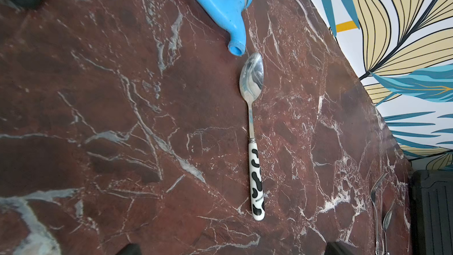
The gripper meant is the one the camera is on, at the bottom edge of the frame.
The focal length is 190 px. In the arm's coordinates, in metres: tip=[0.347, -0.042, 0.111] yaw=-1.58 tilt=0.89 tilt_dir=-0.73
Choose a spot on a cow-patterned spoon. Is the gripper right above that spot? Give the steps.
Cow-patterned spoon: pixel (256, 178)
Going straight down, the gripper lands at: (164, 217)
Gap right in the picture ~ 0.098 m
Gap up in the picture ~ 0.029 m
Picture right, in the arm's axes = (cos(yaw), sin(yaw)) = (cos(-1.58), sin(-1.58)) = (-0.009, -1.000)
Picture up, in the arm's axes = (-sin(yaw), cos(yaw)) = (1.000, -0.009)
Move = gap right * picture right + gap up * picture up = 0.098 * (-0.009, -1.000) + 0.029 * (1.000, -0.009) = (0.028, -0.098) m
Goal = tip + move = (0.347, -0.042) + (0.028, -0.098) = (0.375, -0.140) m
Distance to move = sqrt(0.028**2 + (-0.098)**2) = 0.102 m
Lined up (within 0.02 m)? 0.102 >= 0.02, so no
